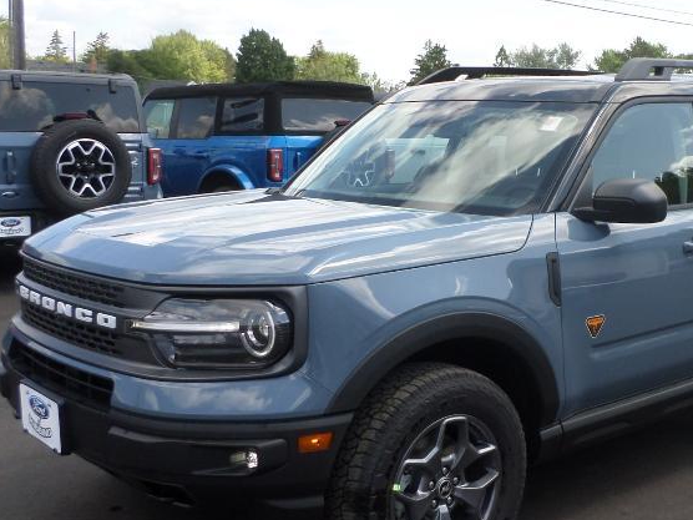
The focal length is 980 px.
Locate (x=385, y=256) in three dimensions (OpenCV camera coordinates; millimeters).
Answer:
(127, -12, 3142)

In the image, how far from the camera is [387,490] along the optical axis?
306cm

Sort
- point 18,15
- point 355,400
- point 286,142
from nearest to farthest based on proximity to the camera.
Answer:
point 355,400 < point 286,142 < point 18,15

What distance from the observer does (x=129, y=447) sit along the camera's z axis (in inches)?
118

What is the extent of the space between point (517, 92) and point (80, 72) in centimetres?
651

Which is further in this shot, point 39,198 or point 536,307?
point 39,198

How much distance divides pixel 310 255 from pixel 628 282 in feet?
4.51

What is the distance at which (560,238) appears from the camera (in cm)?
354

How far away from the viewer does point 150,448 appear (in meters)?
2.95

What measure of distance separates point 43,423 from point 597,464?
2.57m

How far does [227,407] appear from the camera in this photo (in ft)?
9.56

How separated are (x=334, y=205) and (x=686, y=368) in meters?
1.65

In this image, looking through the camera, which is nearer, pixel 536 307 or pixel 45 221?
pixel 536 307

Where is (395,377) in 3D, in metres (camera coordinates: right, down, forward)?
(0.16, 0.38, 3.17)

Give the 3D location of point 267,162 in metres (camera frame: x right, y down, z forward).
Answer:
(-0.85, -1.05, 10.86)

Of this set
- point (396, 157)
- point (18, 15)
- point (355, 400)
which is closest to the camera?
point (355, 400)

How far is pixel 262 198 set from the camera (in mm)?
4354

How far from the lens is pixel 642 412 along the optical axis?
390 centimetres

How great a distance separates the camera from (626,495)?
13.9 ft

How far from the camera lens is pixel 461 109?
4.30 m

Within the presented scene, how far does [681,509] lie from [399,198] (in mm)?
1780

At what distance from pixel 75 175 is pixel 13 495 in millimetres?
4969

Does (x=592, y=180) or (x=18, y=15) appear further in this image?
(x=18, y=15)
